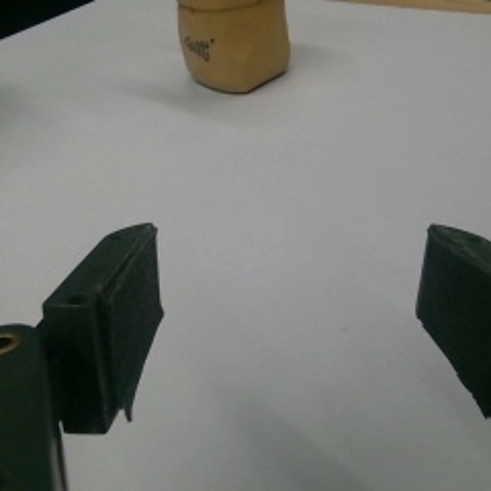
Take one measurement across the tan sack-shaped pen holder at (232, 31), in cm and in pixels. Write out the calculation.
Actual size ~ 7.6 cm
Opposite edges: (183, 46), (289, 46)
Size in pixels = 289 - 183 = 106 px
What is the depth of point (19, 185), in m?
0.276
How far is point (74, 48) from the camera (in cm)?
45.6
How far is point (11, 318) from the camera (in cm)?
19.5
